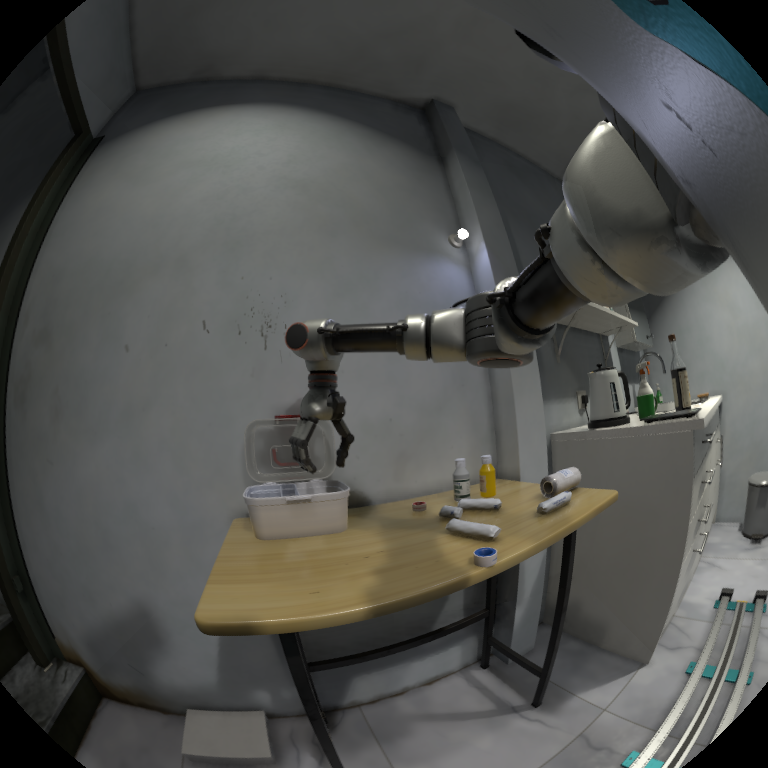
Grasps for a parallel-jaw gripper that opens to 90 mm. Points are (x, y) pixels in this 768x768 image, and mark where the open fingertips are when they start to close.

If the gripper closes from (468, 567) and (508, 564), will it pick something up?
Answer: No

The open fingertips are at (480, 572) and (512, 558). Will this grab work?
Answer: No

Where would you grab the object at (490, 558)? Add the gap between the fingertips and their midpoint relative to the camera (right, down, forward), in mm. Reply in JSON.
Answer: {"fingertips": [[466, 561], [503, 559]], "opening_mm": 53, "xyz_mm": [139, 244, 337]}

